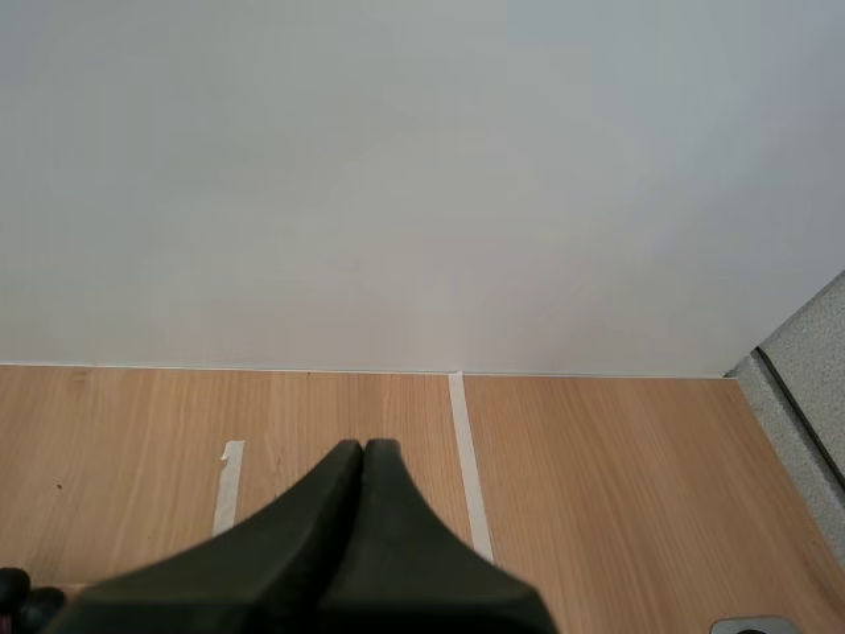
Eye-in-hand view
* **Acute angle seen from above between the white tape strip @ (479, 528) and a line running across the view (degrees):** 84°
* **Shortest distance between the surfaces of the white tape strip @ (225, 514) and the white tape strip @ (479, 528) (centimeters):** 15 centimeters
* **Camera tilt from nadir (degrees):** 41°
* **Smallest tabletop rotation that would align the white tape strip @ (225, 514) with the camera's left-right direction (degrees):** 84°
